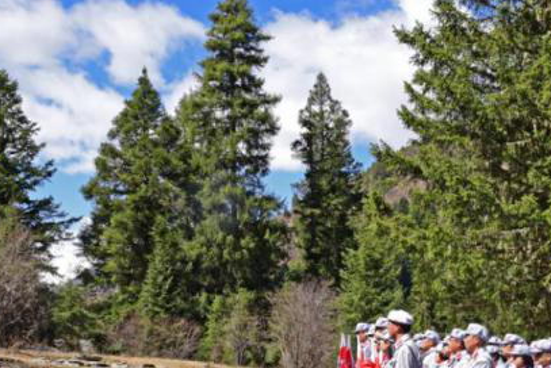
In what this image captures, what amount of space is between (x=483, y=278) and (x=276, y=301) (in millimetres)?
18478

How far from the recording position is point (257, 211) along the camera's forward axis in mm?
43069

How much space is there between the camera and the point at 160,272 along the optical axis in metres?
41.0

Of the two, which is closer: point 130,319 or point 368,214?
point 368,214

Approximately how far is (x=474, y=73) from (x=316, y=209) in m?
30.0

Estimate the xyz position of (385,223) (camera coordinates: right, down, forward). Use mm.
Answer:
(2730, 1002, 19465)

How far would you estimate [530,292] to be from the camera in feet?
56.5

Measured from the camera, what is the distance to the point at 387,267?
42116mm

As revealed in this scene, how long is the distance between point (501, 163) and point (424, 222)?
2343mm

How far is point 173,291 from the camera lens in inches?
1617

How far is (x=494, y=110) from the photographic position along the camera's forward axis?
18.2 m

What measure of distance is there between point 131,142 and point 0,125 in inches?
309

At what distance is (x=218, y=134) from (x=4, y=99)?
1259 centimetres

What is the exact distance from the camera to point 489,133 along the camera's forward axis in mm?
18630

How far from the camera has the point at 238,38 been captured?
45.3 metres

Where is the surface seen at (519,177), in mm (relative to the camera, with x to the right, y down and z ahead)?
(5679, -136, 18182)

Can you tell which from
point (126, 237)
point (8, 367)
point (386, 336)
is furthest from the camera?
point (126, 237)

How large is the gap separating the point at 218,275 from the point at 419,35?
957 inches

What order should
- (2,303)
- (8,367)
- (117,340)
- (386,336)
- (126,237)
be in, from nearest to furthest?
1. (386,336)
2. (8,367)
3. (2,303)
4. (117,340)
5. (126,237)

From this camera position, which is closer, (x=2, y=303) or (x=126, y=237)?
(x=2, y=303)

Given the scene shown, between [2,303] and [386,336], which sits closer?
[386,336]

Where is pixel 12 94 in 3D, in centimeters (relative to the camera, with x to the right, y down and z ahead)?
(-1497, -504, 4677)

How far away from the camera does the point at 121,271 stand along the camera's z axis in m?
44.9
